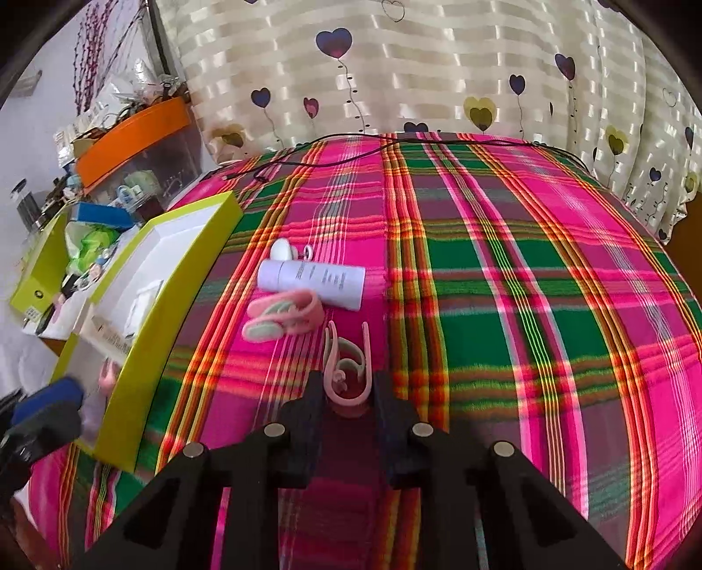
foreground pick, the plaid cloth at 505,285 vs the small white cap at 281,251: The plaid cloth
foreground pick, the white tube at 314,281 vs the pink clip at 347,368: The pink clip
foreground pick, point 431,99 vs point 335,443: Point 335,443
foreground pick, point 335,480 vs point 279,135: Point 335,480
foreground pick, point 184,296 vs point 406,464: Point 406,464
